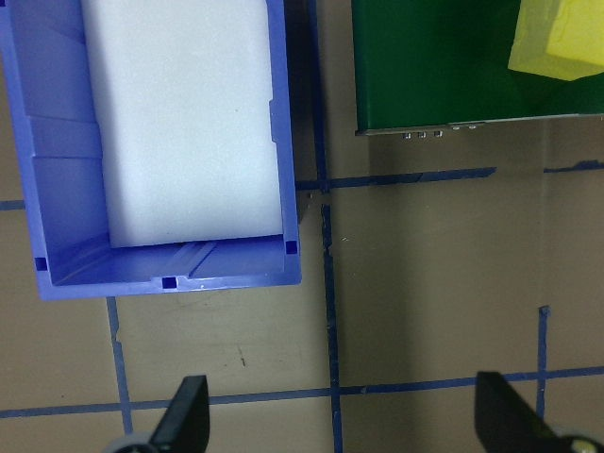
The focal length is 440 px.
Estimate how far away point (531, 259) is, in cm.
47.5
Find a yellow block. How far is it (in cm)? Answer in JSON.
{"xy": [562, 42], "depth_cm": 33.0}
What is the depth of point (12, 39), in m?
0.31
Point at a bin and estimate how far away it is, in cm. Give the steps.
Position in the image: (284, 142)
Edge pixels: (18, 151), (291, 133)
Size in the image = √((291 − 18)² + (151 − 133)²) = 274 px
Physical size ≈ 20.0 cm
Depth = focal length × physical size ÷ size in the image = 440 × 20.0 ÷ 274 = 32.1 cm
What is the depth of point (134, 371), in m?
0.49
